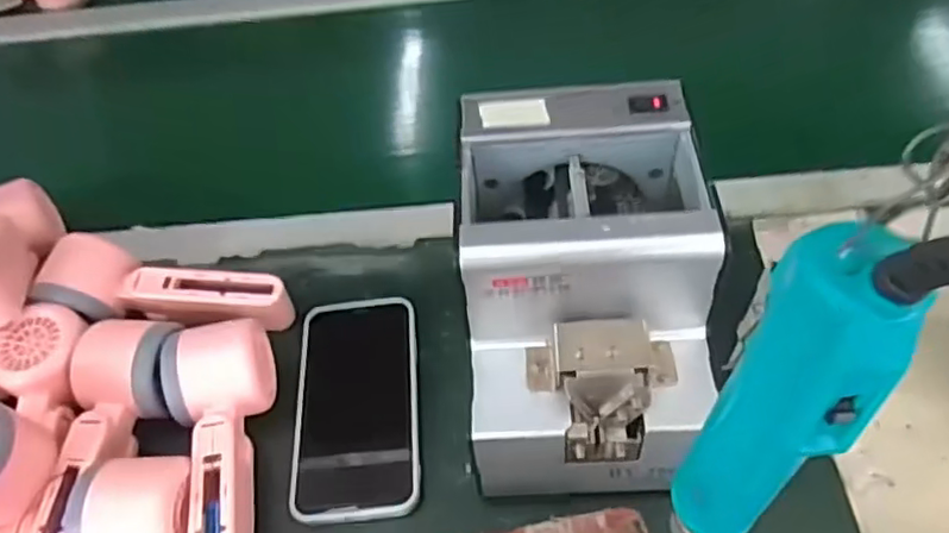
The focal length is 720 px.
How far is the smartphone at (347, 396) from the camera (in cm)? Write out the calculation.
Edges: (351, 301), (358, 521)
Real size across the view ≈ 13.7 cm
Size in the image = √((358 - 351)² + (521 - 301)²) = 220 px
Depth = focal length · real size / size in the image = 720 · 13.7 / 220 = 44.8 cm
